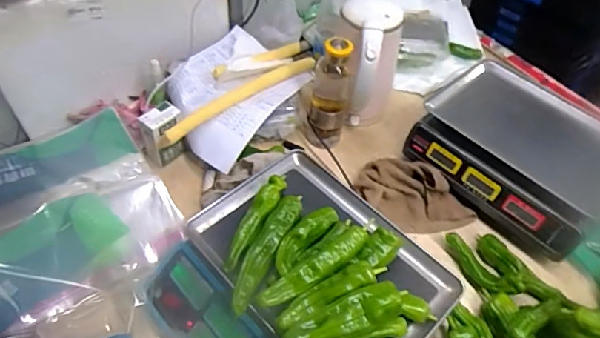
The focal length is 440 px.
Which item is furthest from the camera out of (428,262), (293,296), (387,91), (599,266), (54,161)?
(387,91)

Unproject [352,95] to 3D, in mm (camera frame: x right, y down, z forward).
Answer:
(100, -138, 832)

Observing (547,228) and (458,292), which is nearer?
(458,292)

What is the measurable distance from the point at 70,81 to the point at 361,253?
695 millimetres

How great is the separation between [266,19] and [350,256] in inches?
29.84

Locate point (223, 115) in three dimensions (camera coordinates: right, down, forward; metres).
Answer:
(-0.144, -0.101, 0.825)

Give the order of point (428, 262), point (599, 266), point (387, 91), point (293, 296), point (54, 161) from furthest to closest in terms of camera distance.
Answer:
1. point (387, 91)
2. point (54, 161)
3. point (599, 266)
4. point (428, 262)
5. point (293, 296)

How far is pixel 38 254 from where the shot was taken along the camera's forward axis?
26.36 inches

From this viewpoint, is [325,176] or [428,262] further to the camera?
[325,176]

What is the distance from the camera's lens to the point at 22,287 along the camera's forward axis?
61.9cm

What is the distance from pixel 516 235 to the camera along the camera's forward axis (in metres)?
0.761

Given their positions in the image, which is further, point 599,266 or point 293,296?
point 599,266

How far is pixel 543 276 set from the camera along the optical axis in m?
0.751

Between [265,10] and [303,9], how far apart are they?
3.96 inches

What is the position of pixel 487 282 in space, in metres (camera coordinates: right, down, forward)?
(0.302, 0.182, 0.711)

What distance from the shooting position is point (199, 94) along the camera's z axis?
2.847ft

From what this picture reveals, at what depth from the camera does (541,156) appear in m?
0.910

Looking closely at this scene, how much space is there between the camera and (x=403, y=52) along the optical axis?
107.8cm

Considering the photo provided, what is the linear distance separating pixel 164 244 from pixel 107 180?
17.6 centimetres

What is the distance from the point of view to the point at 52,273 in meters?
0.671

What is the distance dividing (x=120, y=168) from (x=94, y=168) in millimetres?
46

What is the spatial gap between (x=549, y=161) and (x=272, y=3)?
0.725 metres

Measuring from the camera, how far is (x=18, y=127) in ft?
2.973
